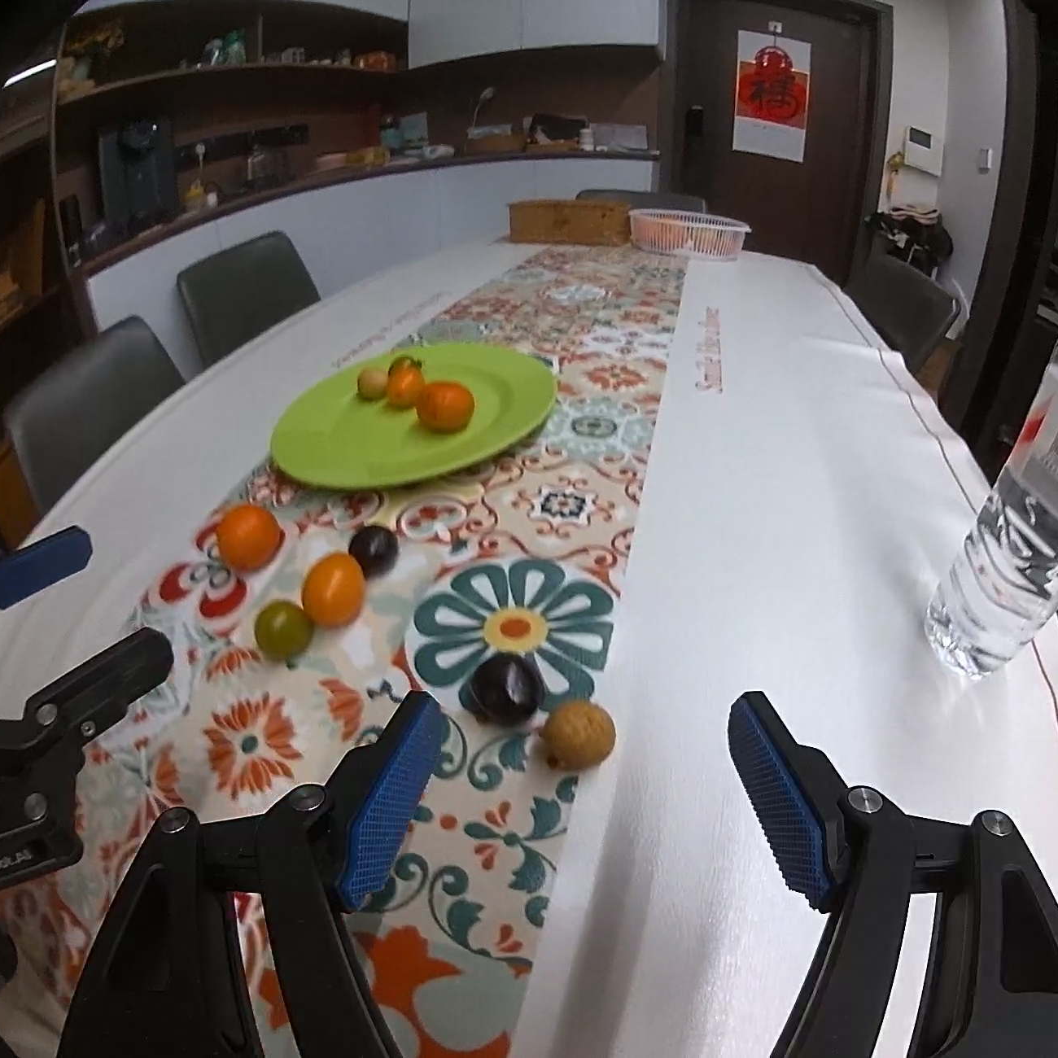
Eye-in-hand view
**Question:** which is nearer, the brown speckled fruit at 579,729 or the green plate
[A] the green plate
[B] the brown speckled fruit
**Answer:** [B]

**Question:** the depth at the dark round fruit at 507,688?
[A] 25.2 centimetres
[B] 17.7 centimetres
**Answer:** [B]

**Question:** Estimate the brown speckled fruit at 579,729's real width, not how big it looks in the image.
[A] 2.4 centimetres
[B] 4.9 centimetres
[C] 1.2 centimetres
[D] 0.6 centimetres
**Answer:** [A]

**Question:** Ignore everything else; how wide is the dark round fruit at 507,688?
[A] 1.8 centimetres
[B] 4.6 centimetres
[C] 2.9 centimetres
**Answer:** [C]

